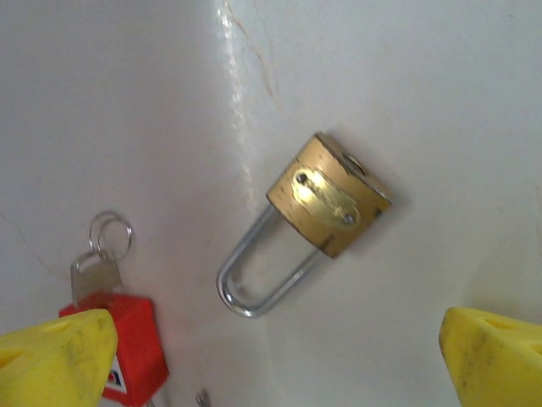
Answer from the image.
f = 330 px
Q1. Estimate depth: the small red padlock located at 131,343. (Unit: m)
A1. 0.143 m

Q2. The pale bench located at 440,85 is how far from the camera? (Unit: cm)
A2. 8.8 cm

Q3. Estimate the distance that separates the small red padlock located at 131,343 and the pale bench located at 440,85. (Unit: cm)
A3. 15.1 cm

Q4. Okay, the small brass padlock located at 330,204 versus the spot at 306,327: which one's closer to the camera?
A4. the small brass padlock located at 330,204

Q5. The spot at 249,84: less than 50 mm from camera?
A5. no

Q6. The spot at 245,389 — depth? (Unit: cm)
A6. 14.6 cm

